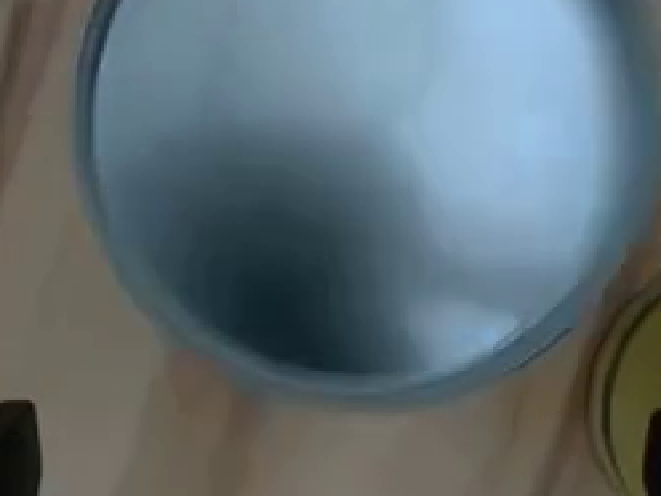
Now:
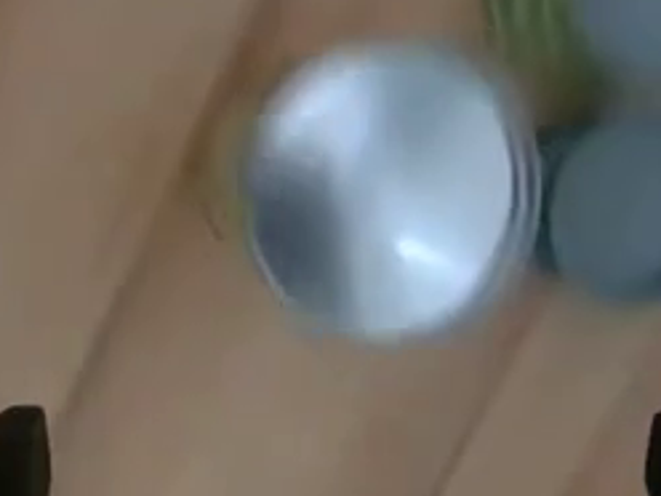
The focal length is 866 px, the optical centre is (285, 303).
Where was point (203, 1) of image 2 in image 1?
hidden
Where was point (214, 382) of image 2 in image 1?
out of view
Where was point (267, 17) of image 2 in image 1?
out of view
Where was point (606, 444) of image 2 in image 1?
out of view
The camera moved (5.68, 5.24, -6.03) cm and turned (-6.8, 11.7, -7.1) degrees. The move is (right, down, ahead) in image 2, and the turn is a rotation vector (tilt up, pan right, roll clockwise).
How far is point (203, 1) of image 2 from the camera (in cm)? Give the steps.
Match in image 1: hidden, so can't triangulate
Estimated depth: about 26.4 cm
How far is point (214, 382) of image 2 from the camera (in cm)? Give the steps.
Match in image 1: out of view, so can't triangulate
Estimated depth: about 29.2 cm
